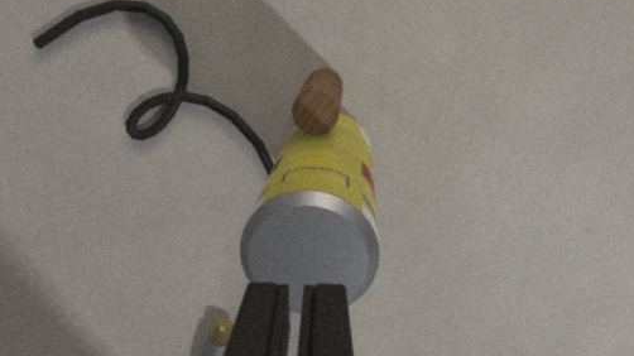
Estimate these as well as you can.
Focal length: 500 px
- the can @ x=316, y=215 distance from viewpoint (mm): 177
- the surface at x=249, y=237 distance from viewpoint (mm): 184
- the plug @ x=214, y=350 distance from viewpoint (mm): 348
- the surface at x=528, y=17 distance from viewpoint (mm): 273
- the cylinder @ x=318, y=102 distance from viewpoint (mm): 231
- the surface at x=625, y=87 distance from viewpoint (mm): 282
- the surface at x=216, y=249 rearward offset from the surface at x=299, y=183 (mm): 154
